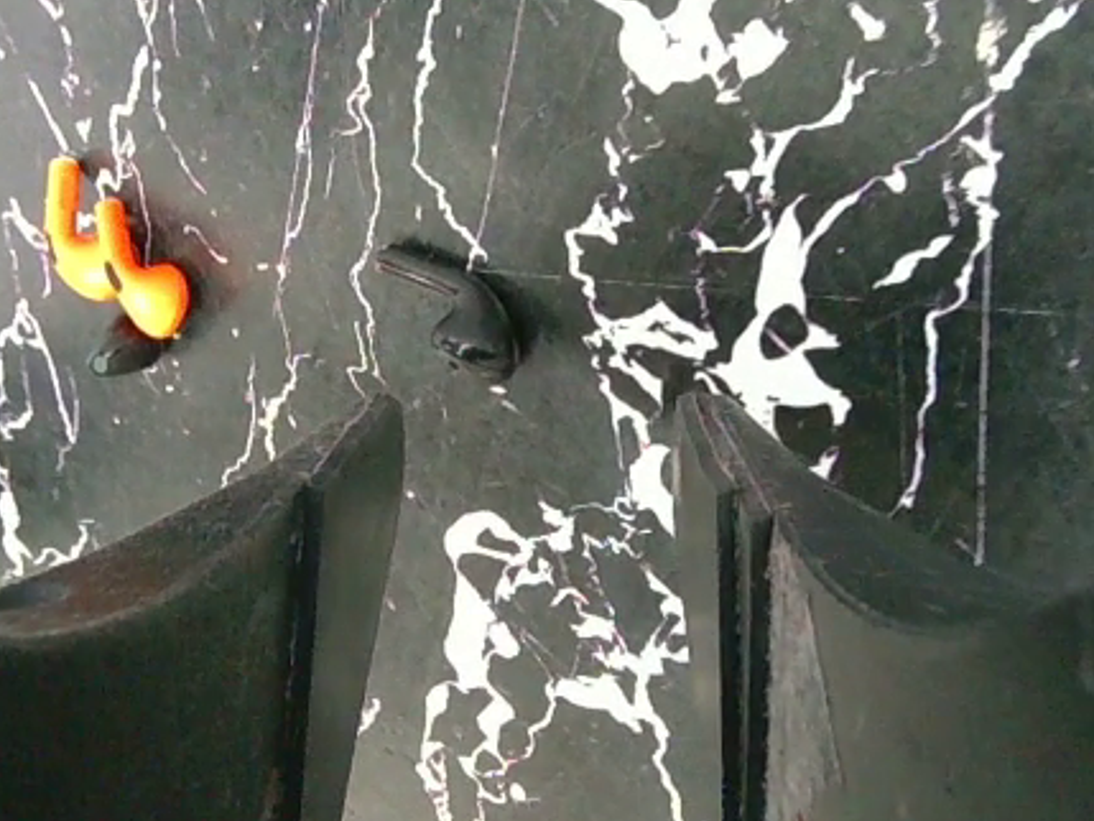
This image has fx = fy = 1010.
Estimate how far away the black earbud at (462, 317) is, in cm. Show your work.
True span ≈ 2.8 cm
Edges: (413, 250), (505, 375)
Apparent span = √((505 − 413)² + (375 − 250)²) = 155 px
Depth = focal length × true span ÷ apparent span = 1010 × 2.8 ÷ 155 = 18.2 cm
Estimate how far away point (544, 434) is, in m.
0.181
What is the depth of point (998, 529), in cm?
14.2
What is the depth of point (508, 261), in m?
0.171
